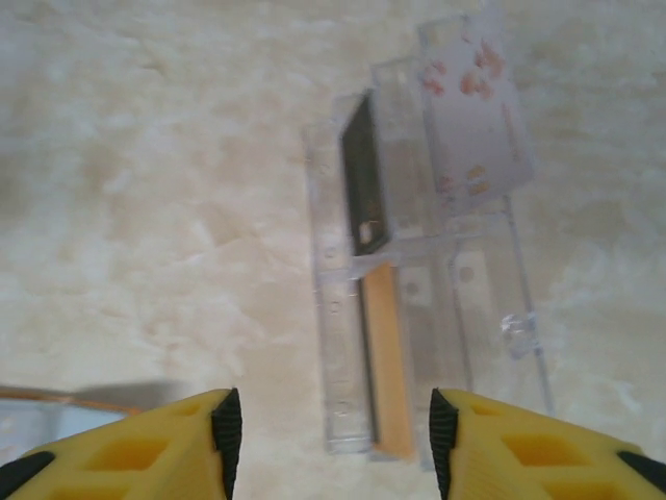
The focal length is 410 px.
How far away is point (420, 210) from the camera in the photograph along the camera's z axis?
273 mm

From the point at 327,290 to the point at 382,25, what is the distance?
0.211m

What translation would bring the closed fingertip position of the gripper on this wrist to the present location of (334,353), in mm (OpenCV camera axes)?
(0, 27, 164)

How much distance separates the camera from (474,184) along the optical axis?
0.178 metres

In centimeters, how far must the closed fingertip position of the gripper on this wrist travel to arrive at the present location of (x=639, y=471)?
5.6

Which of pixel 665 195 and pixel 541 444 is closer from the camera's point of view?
pixel 541 444

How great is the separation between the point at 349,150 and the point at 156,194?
0.526 feet

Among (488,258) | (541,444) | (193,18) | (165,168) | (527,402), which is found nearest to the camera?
(541,444)

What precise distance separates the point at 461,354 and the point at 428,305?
0.035 meters

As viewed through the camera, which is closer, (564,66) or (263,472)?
(263,472)

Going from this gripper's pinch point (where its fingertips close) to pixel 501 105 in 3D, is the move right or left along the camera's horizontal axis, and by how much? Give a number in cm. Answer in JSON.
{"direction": "right", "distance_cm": 6.9}

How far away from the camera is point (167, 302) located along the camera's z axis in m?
0.287

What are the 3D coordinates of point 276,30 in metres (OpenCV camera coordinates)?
(-0.046, -0.183, 0.332)

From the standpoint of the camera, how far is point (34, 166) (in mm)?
340

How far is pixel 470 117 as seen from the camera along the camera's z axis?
0.182m

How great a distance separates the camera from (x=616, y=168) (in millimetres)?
258

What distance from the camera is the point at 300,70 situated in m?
0.318

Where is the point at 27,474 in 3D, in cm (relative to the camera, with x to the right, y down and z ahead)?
(-4.4, 3.2, 5.9)

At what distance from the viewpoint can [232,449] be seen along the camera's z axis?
0.290 ft

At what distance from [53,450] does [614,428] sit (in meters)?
0.262

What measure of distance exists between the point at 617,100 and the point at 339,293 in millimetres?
224

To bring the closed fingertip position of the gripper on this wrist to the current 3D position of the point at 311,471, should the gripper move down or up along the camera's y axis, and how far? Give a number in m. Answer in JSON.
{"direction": "down", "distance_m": 0.094}

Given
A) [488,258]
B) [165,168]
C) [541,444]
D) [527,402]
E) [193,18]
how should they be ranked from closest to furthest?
1. [541,444]
2. [527,402]
3. [488,258]
4. [165,168]
5. [193,18]

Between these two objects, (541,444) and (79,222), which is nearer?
(541,444)

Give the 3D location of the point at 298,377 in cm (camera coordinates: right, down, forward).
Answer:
(-2.2, 7.8, 25.9)

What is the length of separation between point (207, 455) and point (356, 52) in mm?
310

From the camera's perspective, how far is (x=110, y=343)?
0.287 metres
